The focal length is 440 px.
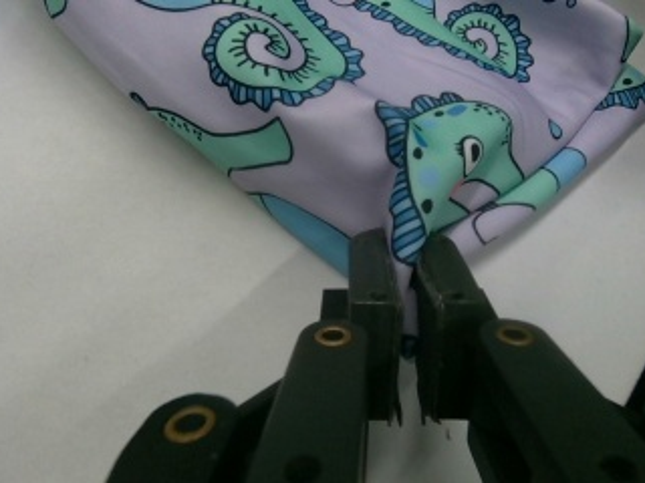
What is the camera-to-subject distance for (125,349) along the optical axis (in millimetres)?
104

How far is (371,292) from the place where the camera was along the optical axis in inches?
2.90

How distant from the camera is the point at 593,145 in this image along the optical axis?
5.27 inches

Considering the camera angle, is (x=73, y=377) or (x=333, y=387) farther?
(x=73, y=377)

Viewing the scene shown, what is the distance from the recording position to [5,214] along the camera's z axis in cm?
11.9

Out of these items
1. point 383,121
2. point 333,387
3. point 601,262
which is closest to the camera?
point 333,387

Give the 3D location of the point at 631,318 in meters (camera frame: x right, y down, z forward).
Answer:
(0.086, 0.022, 0.115)

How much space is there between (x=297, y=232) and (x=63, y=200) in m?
0.064

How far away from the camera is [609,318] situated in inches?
4.52

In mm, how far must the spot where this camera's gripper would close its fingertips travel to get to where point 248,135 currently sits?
50

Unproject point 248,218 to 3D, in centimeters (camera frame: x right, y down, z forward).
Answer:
(-2.0, -0.6, 12.2)

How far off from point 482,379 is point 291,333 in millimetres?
53

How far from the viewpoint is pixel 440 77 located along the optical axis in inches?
5.02

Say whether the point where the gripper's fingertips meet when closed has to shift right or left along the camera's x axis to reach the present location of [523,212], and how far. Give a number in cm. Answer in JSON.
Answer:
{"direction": "right", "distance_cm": 3.6}

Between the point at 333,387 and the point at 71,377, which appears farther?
the point at 71,377

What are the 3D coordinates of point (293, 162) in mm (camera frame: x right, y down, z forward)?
(-6, -18, 97)

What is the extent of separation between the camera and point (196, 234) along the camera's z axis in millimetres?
119

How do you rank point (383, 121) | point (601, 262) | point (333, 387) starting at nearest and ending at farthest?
1. point (333, 387)
2. point (383, 121)
3. point (601, 262)

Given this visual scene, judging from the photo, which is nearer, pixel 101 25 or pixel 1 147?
pixel 101 25

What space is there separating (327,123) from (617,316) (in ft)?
0.314

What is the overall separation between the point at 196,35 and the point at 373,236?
0.218 ft

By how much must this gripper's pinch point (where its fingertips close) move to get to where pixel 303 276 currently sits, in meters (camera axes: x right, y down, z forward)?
(-0.022, 0.002, 0.000)

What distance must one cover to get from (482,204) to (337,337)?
0.060 meters

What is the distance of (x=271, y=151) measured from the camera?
4.08 inches

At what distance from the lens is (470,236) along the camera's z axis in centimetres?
10.2

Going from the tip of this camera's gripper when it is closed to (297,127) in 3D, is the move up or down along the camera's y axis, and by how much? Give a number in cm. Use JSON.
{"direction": "up", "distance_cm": 3.2}

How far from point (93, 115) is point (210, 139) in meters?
0.045
